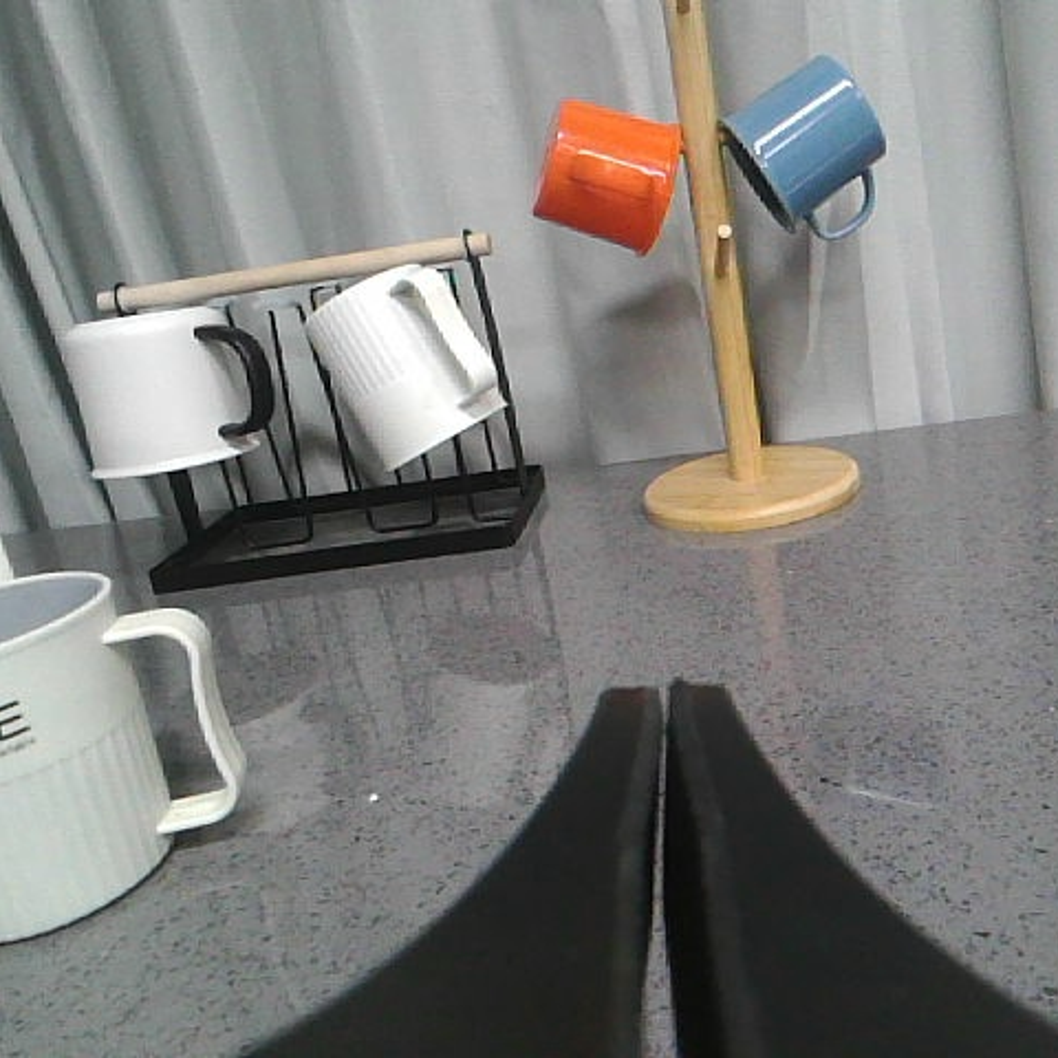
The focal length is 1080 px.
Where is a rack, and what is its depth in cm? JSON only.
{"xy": [355, 525], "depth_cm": 71.8}
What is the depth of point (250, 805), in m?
0.407
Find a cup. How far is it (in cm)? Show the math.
Pixel: (69, 750)
Edge pixels: (103, 574), (103, 907)
Size in the image = 907 - 574 = 333 px
True size ≈ 10.8 cm
Distance from the camera = focal length · true size / size in the image = 1080 · 10.8 / 333 = 35.0 cm
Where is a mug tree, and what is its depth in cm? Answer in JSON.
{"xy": [741, 441], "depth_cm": 66.4}
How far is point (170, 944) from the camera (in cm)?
33.6
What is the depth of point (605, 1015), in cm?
5.9
